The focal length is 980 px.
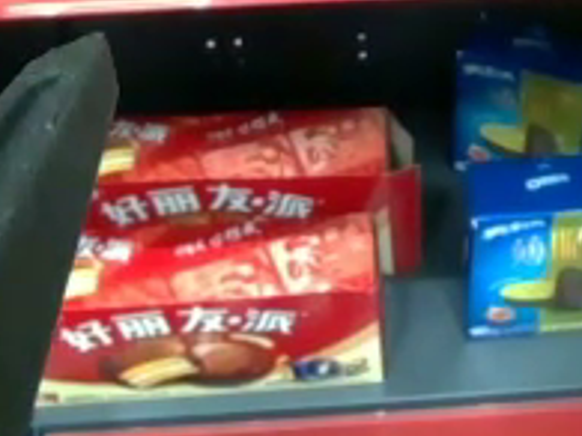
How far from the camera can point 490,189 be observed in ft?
1.779

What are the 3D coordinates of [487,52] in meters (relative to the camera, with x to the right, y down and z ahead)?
(0.128, -0.107, 0.624)

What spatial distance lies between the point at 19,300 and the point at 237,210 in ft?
1.582

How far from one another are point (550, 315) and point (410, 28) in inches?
9.37

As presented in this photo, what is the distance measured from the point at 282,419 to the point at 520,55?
10.78 inches

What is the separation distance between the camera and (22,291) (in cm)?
9.9

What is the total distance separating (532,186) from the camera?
0.540 meters

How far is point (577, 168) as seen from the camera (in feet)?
1.785

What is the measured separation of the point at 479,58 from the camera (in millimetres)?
623

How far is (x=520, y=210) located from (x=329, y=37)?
25.0 centimetres

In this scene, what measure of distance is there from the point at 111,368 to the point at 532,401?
0.255m

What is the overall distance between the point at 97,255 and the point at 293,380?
142 mm

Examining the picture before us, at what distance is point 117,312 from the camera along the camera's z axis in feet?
1.842

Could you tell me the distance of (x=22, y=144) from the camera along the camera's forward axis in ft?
0.340

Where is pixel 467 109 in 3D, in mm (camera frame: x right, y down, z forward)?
(118, -73, 651)

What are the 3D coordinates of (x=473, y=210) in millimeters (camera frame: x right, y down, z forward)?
(101, -4, 538)

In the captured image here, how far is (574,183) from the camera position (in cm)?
53.9

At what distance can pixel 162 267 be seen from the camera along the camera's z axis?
0.563 m
